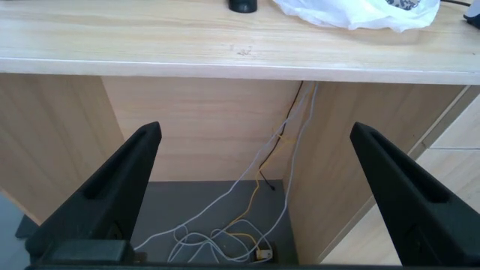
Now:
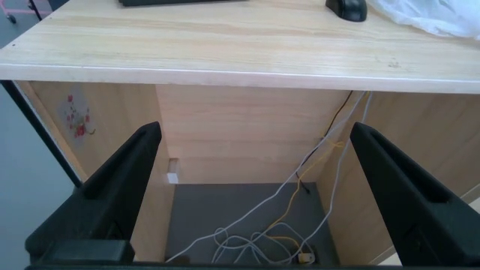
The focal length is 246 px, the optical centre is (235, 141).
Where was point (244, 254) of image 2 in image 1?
[201, 251]
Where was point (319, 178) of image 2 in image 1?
[284, 176]
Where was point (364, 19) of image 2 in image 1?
[253, 11]
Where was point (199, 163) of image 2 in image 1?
[160, 160]
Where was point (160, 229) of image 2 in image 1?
hidden
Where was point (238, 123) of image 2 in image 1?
[191, 119]
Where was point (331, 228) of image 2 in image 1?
[292, 225]
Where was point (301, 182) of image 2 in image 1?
[265, 179]
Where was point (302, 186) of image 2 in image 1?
[266, 183]
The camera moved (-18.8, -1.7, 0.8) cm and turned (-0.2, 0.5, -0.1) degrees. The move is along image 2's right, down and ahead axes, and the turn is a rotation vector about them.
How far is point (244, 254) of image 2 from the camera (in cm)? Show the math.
Same point in image 1: (201, 251)
Lens distortion: small
Corrected for the turn = (201, 251) rotated by (0.2, -0.5, 0.1) degrees = (199, 250)
Shift in x = 199 - 244 = -45 px
Pixels from centre = 199 - 235 = -36 px
Depth = (focal length · move right - pixels from centre · move ahead) / shift = (246 · (-18.8) - (-36) · 0.8) / (-45) = (-4624.8 - (-28.8)) / (-45) = -4596 / (-45) = 102.1 cm
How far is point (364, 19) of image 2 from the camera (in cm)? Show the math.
Same point in image 1: (253, 11)
Lens distortion: small
Corrected for the turn = (253, 11) rotated by (0.2, -0.5, 0.1) degrees = (251, 10)
Shift in x = 251 - 364 = -113 px
Pixels from centre = 251 - 235 = 16 px
Depth = (focal length · move right - pixels from centre · move ahead) / shift = (246 · (-18.8) - 16 · 0.8) / (-113) = (-4624.8 - 12.8) / (-113) = -4637.6 / (-113) = 41.0 cm
